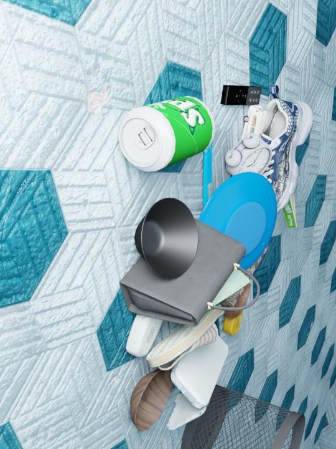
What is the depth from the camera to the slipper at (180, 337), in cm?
105.2
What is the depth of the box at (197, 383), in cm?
113.4
